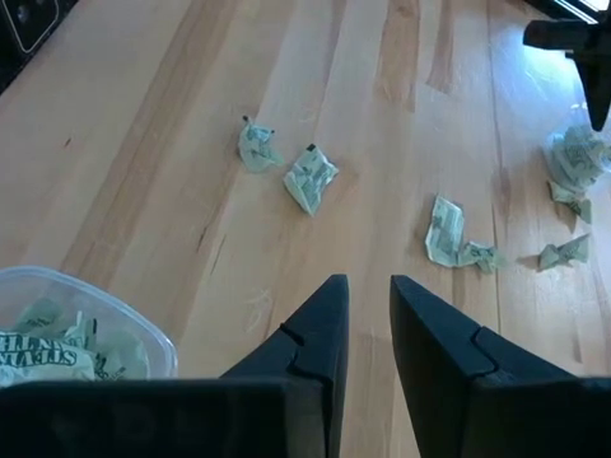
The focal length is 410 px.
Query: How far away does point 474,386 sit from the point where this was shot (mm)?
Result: 60 millimeters
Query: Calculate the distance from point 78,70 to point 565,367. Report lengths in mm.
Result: 416 millimeters
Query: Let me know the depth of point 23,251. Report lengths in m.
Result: 0.224 meters
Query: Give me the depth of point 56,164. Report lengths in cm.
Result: 24.9 centimeters
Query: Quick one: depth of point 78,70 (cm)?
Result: 27.9 centimeters
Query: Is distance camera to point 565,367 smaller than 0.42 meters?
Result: yes
